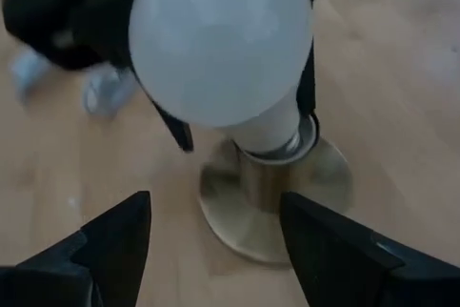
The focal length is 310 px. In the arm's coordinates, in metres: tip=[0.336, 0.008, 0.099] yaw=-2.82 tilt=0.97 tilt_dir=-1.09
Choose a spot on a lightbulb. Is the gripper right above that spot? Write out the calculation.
Lightbulb: at (222, 50)
Going straight down, the gripper lands at: (237, 270)
Error right in the picture ≈ 0.009 m (measured parallel to the ground, though from here the point appears left of the landing spot)
Error up in the picture ≈ 0.025 m
Picture right, in the arm's axes = (cos(yaw), sin(yaw)) = (cos(-2.82), sin(-2.82)) = (-0.949, -0.316)
Picture up, in the arm's axes = (-sin(yaw), cos(yaw)) = (0.316, -0.949)
Move = error right * picture right + error up * picture up = 0.009 * (-0.949, -0.316) + 0.025 * (0.316, -0.949) = (-0.001, -0.027) m
Target = tip + move = (0.336, 0.008) + (-0.001, -0.027) = (0.335, -0.019) m
Distance to move = sqrt((-0.001)^2 + (-0.027)^2) = 0.027 m
Lined up (within 0.02 m)? 0.027 >= 0.02, so no
